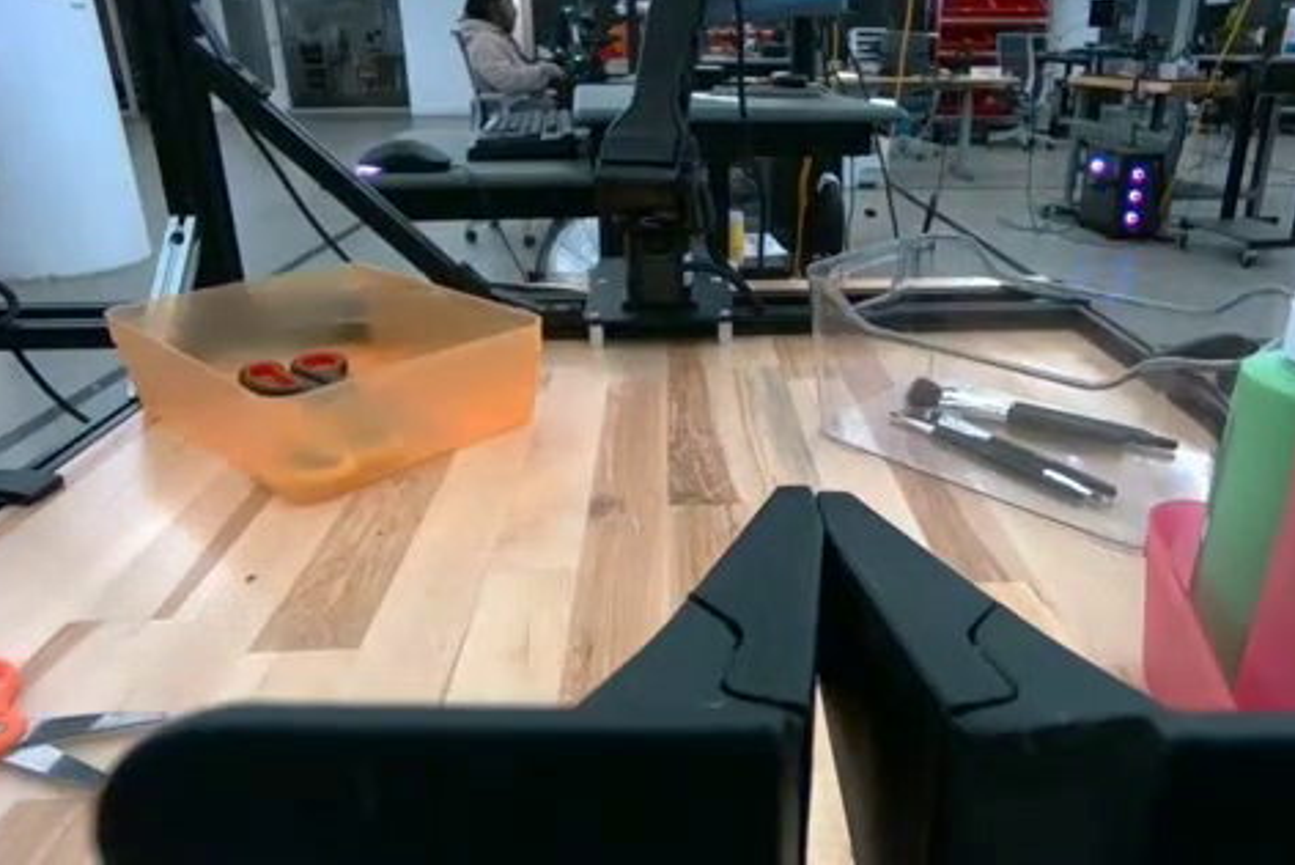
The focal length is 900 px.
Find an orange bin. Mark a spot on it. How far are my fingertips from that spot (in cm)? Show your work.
Where the fingertips would meet: pixel (820, 529), depth ≈ 10.9 cm
Orange bin: pixel (423, 385), depth ≈ 51.4 cm
Ahead = object depth - fingertip depth = 51.4 - 10.9 = 40.5 cm
Right of the fingertips ≈ -18.9 cm
Down from the fingertips ≈ -1.3 cm
Distance = √(ahead² + right² + down²) = √(40.5² + (-18.9)² + (-1.3)²) = 44.7 cm
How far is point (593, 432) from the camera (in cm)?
57.5
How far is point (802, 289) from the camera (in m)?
0.82
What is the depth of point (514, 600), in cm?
40.5
